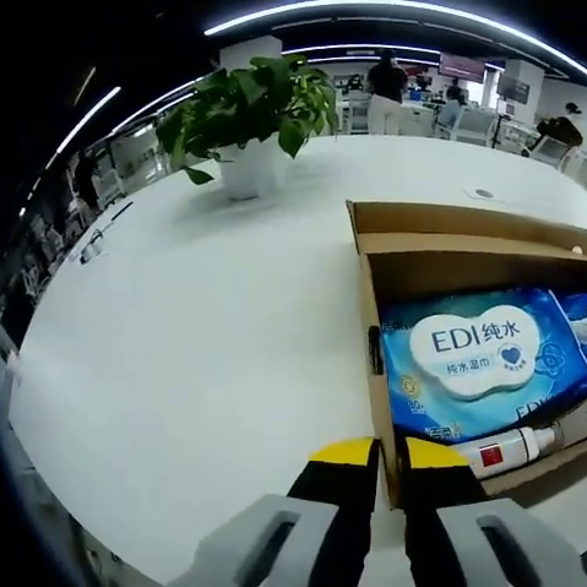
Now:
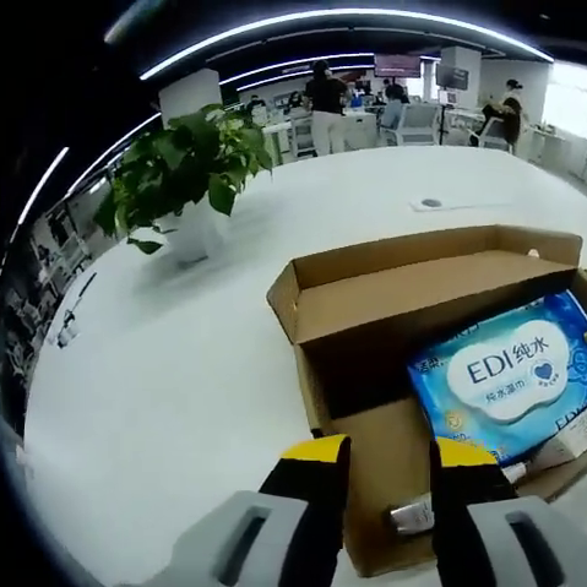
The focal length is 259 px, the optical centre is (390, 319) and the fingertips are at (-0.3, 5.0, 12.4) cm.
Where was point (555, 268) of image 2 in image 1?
out of view
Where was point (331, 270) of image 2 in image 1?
[388, 222]
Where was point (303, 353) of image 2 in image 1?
[368, 262]
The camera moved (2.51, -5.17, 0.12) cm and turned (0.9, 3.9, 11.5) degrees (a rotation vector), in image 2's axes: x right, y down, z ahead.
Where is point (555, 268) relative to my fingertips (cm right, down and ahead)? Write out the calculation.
Same point in image 1: out of view, so can't triangulate
Estimated depth ~ 22.8 cm
Right of the camera ~ 17.3 cm
Down from the camera ~ -5.3 cm
Offset = (right, down, depth) - fingertips = (17.3, -5.3, 22.8) - (-0.3, 5.0, 12.4) = (17.6, -10.3, 10.4) cm
Is that point where the fingertips would close? no
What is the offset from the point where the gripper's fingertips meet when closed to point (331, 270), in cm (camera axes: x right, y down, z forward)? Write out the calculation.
Same point in image 1: (388, 222)
Lens distortion: too large to triangulate
Estimated depth ~ 30.4 cm
Right of the camera ~ -7.2 cm
Down from the camera ~ -5.9 cm
Offset = (right, down, depth) - fingertips = (-7.2, -5.9, 30.4) - (-0.3, 5.0, 12.4) = (-6.9, -10.9, 18.0) cm
Is that point where the fingertips would close? no
